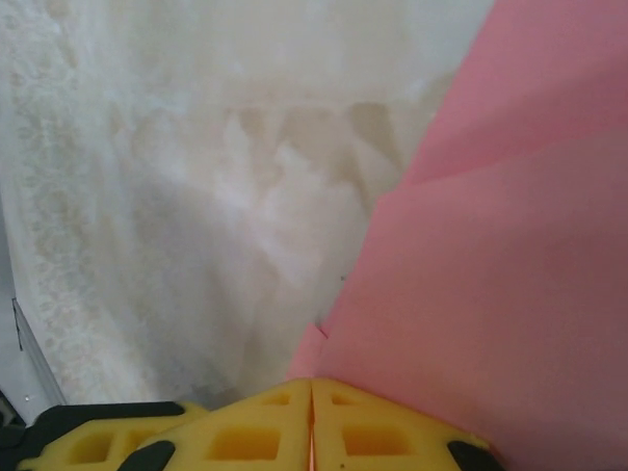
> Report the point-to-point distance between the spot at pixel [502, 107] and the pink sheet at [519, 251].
Roughly 2.0 centimeters
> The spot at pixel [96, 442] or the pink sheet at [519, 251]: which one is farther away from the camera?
The spot at pixel [96, 442]
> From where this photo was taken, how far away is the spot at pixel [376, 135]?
Roughly 7.3 centimeters
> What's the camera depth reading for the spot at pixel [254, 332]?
Roughly 11.2 centimeters
